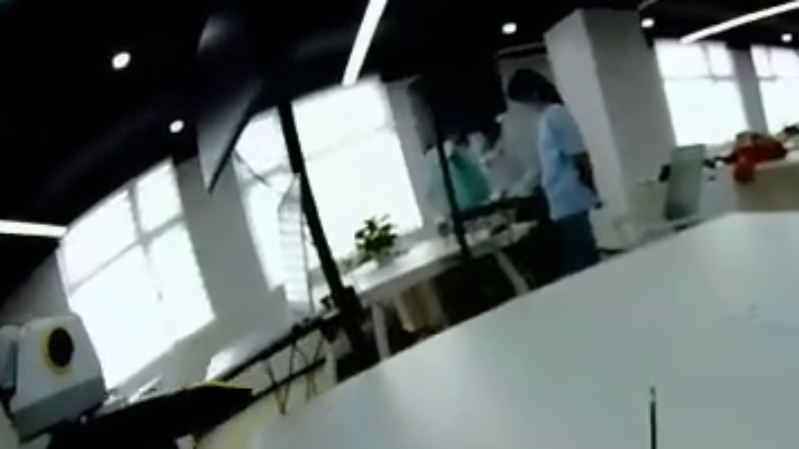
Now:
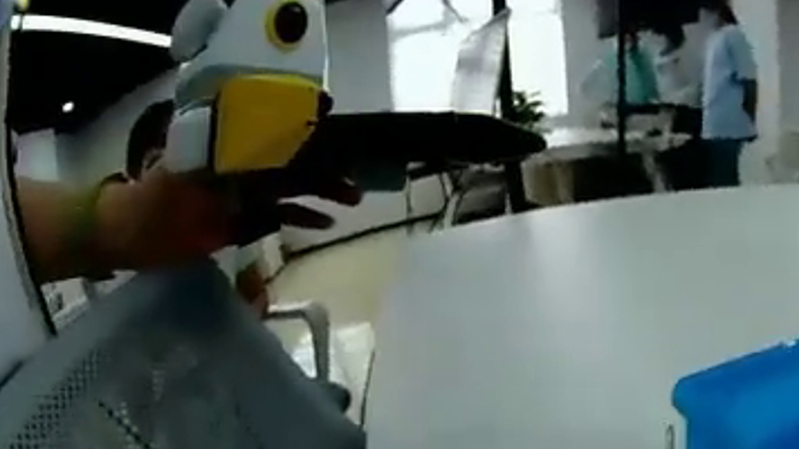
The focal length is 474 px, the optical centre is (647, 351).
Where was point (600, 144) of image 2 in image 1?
[449, 257]
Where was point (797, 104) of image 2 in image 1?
[637, 155]
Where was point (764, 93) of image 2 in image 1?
[598, 158]
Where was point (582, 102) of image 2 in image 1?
[431, 211]
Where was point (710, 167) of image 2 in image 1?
[564, 246]
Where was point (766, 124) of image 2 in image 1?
[609, 187]
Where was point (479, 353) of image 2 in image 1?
out of view
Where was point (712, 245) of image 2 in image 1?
[515, 372]
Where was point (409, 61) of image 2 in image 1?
[263, 211]
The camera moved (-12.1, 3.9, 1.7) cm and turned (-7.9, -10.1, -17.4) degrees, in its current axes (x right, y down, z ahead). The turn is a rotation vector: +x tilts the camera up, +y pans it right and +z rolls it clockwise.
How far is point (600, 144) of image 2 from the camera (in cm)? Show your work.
Same point in image 1: (449, 257)
Lens distortion: too large to triangulate
Estimated depth: about 193.7 cm
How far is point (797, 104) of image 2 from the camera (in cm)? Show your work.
Same point in image 1: (637, 155)
Lens distortion: too large to triangulate
Estimated depth: about 332.4 cm
